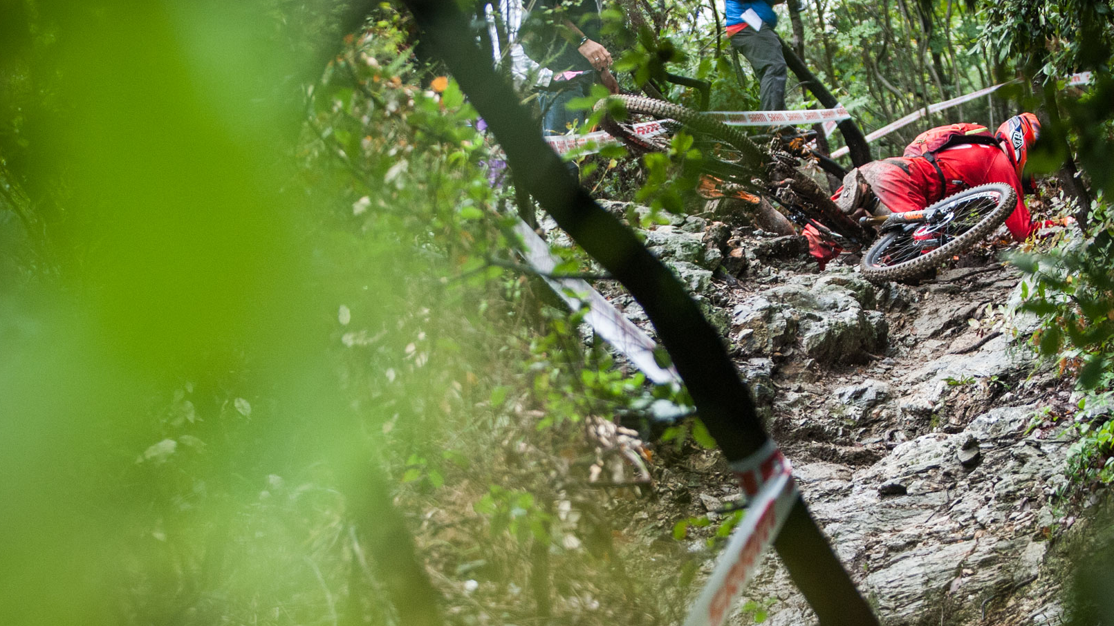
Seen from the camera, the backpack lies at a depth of 4.29 m.
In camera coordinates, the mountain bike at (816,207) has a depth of 4.37 m.
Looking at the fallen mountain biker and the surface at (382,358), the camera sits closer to the surface at (382,358).
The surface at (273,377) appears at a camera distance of 1.38 m.
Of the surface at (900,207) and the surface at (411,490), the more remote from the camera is the surface at (900,207).
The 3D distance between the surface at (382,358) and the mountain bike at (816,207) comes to 3.18 m.
